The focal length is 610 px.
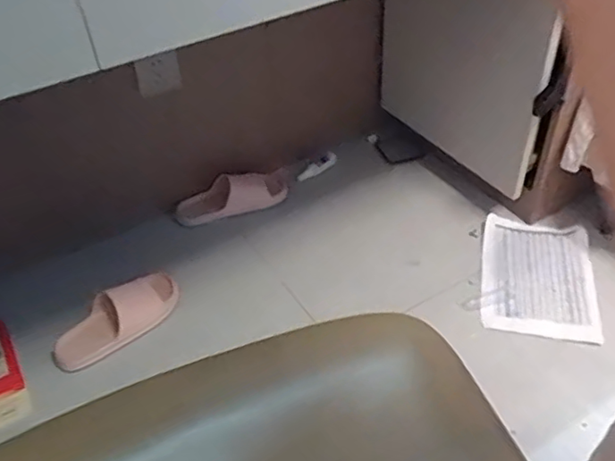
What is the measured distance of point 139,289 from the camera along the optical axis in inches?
45.52

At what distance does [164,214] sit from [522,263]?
778 millimetres

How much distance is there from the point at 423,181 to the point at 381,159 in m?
0.130

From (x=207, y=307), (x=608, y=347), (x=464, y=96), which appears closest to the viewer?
(x=608, y=347)

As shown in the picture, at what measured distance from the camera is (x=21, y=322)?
1338 mm

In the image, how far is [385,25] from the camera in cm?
134.5

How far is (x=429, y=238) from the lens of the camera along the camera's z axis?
1302mm

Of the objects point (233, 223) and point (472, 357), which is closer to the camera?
point (472, 357)

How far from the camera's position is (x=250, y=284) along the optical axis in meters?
1.219

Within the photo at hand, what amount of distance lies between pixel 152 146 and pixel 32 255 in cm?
33.2

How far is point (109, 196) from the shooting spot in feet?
3.994

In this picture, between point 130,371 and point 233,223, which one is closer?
point 130,371

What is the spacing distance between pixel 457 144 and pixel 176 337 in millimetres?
950

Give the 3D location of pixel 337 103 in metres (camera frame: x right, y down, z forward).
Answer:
(0.070, -0.297, 1.412)

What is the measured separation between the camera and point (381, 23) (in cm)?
133.1

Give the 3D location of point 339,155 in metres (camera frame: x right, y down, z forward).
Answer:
(0.078, -0.185, 1.485)

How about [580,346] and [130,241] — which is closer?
[580,346]

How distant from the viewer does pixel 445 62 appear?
4.948 feet

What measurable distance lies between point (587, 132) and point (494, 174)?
66.1 centimetres

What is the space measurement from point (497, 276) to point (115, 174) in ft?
2.538

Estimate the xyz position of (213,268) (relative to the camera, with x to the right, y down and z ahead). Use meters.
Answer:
(-0.195, 0.078, 1.249)

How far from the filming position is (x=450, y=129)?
1648 millimetres

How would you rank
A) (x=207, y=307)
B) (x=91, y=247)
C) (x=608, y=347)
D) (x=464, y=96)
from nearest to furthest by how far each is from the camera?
(x=608, y=347), (x=207, y=307), (x=91, y=247), (x=464, y=96)
